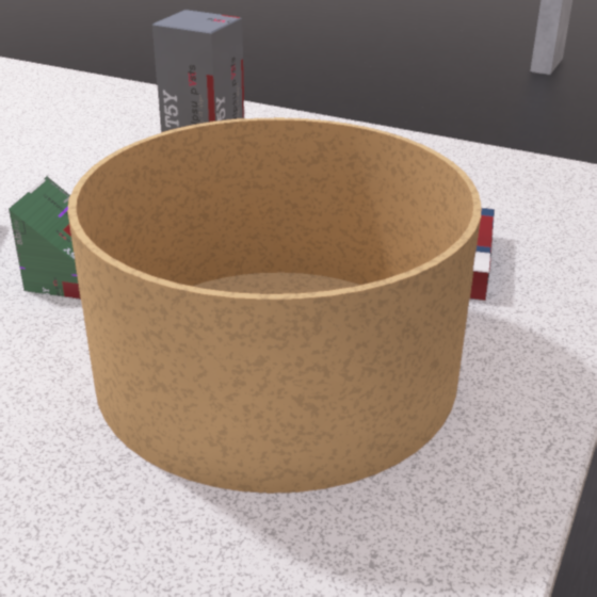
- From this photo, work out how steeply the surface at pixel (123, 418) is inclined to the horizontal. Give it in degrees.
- About 90 deg.
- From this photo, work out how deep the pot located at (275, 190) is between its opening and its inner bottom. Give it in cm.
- About 11.2 centimetres.
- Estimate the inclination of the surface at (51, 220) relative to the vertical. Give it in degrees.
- About 51 deg.
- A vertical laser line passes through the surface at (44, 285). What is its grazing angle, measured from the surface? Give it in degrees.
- About 0 deg.
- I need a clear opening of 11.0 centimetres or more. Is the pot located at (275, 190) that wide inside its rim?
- Yes.
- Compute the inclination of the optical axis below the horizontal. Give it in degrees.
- About 32 deg.
